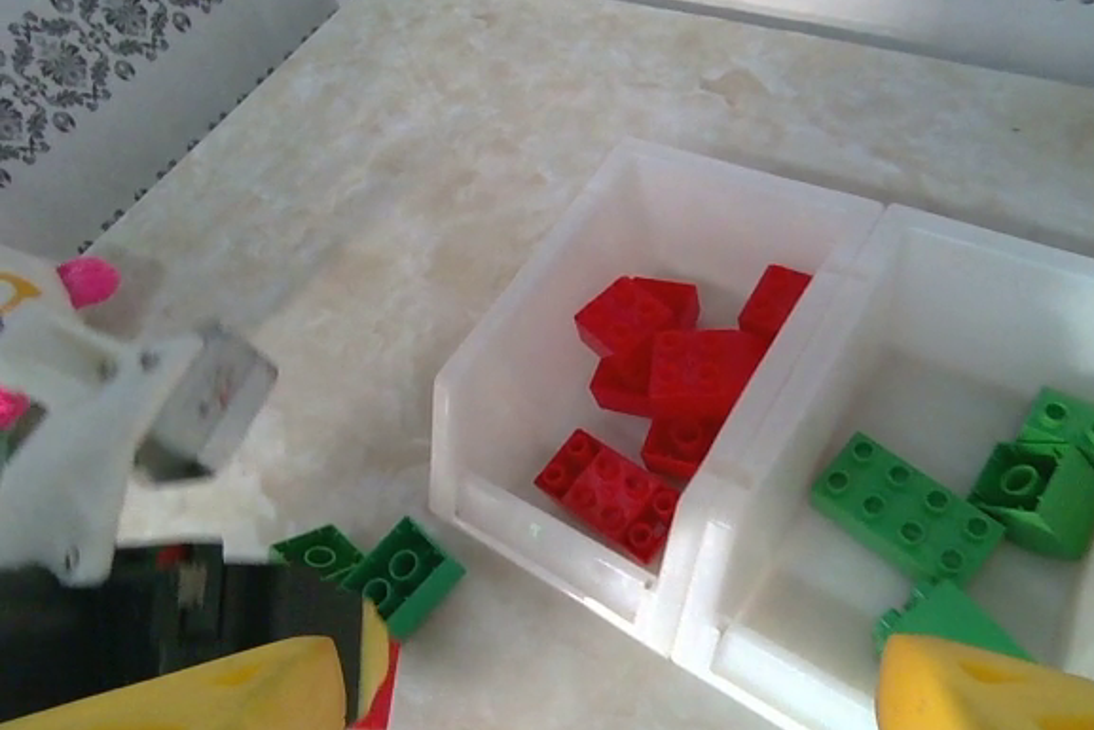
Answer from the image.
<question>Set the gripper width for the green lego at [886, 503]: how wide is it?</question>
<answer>3.3 cm</answer>
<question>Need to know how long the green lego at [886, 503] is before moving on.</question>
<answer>6.4 cm</answer>
